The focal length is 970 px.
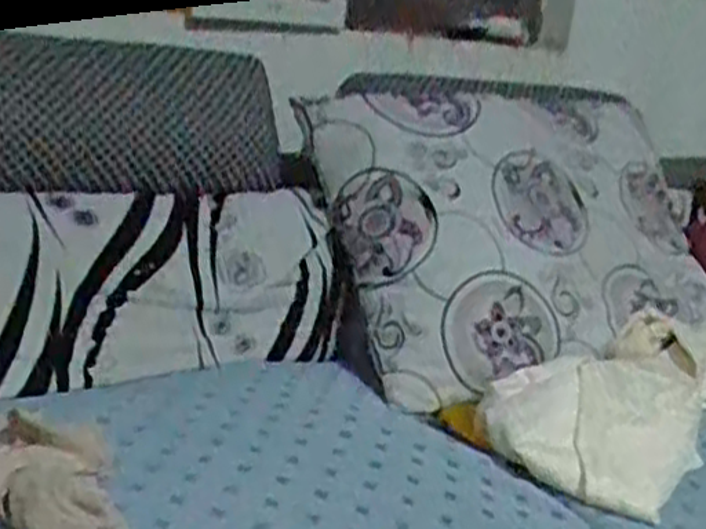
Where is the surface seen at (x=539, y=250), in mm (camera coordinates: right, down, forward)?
(298, -23, 1546)

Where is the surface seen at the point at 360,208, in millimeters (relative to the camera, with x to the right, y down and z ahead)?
(12, -89, 1545)

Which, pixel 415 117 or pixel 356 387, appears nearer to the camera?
pixel 356 387

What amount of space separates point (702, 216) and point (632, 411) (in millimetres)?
873

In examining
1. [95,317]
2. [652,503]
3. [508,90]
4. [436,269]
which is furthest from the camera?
[508,90]

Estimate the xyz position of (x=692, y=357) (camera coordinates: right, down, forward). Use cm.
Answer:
(52.1, 14.3, 148.3)

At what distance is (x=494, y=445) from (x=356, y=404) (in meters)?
0.198

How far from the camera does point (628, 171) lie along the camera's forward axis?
5.702ft

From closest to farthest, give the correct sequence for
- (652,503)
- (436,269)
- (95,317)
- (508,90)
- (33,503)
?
(33,503) < (652,503) < (95,317) < (436,269) < (508,90)

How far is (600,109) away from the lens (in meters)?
1.753

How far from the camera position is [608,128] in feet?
5.742

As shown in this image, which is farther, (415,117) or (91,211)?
(415,117)

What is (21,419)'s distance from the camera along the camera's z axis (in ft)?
3.530

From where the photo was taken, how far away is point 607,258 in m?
1.625

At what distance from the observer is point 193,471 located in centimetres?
106.6

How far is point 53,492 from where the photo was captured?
0.876m

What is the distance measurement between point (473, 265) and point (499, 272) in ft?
0.159

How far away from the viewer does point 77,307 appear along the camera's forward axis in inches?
53.05

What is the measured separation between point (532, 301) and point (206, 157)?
85.1 cm

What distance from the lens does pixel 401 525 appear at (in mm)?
1045

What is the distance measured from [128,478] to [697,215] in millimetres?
1476

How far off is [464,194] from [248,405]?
1.689 ft

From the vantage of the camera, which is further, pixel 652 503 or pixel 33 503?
pixel 652 503
